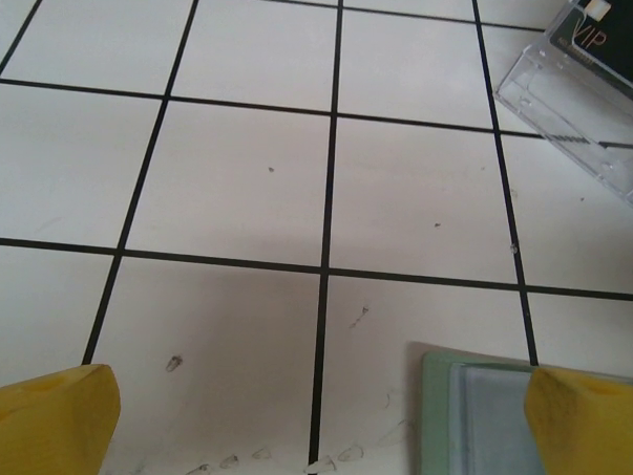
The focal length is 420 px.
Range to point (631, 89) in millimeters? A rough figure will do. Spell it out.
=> two hundred thirty-two millimetres
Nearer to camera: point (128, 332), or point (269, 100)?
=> point (128, 332)
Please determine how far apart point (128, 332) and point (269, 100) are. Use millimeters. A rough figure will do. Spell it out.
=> one hundred fifty-one millimetres
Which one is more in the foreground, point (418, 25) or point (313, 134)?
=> point (313, 134)
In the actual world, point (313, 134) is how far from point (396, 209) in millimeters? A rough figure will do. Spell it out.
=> sixty-five millimetres
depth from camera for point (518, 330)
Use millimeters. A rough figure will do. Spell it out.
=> one hundred ninety-seven millimetres
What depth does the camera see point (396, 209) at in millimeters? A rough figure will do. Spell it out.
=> two hundred twenty-two millimetres
